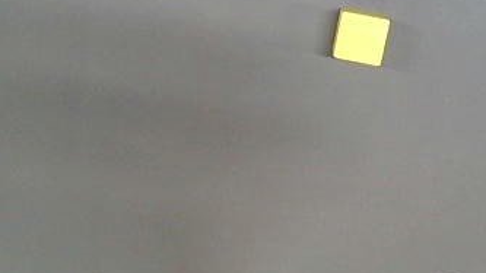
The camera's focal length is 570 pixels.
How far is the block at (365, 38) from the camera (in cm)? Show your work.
Real span ~ 5.4 cm
Endpoints: (334, 32), (385, 43)
Span in the image = sqrt((385 - 334)**2 + (43 - 32)**2) = 52 px
Depth = focal length * real span / span in the image = 570 * 5.4 / 52 = 59.2 cm
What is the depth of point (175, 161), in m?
0.66
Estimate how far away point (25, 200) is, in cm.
68.1
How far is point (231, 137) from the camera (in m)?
0.65
